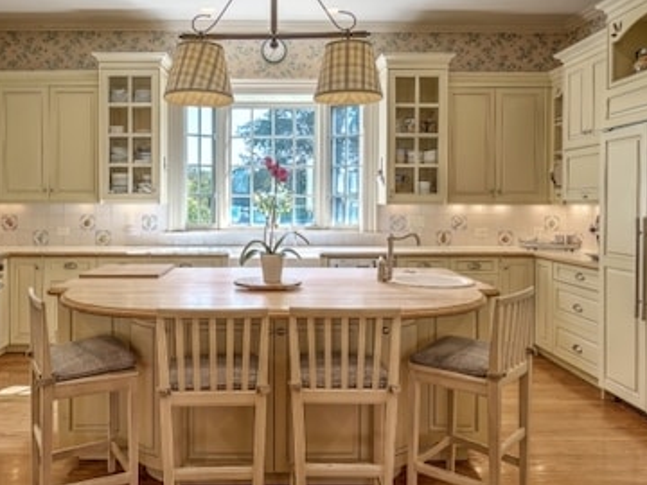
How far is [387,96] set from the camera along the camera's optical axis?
17.5 ft

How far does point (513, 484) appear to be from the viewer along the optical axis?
2811 millimetres

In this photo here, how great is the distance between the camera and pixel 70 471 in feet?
9.11

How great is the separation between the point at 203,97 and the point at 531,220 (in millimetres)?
3981

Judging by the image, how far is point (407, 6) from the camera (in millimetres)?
5148

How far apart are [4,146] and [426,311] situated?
432 centimetres

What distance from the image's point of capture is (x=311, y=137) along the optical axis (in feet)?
18.8

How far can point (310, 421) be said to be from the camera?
260cm

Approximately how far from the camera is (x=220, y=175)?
5.60 m

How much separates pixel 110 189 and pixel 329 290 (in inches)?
122

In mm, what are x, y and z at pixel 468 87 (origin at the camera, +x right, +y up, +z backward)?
(1237, 1351, -5446)

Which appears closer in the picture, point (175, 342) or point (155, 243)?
point (175, 342)

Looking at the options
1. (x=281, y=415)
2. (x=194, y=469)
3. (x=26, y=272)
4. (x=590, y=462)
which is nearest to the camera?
(x=194, y=469)

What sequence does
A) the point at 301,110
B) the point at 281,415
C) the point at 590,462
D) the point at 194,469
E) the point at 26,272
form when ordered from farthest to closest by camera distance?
1. the point at 301,110
2. the point at 26,272
3. the point at 590,462
4. the point at 281,415
5. the point at 194,469

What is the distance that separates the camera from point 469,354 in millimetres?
2518

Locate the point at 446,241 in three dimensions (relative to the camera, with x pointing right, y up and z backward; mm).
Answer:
(1119, 6, -5758)

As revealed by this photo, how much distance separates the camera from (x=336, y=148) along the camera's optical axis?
5706mm

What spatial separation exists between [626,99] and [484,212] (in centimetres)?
215

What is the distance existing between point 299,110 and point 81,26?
2.08 meters

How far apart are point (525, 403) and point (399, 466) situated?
0.60m

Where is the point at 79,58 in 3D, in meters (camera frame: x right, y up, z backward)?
(-2.20, 1.66, -5.30)

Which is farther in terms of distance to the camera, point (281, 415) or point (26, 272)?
point (26, 272)

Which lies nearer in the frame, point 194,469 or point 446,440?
point 194,469
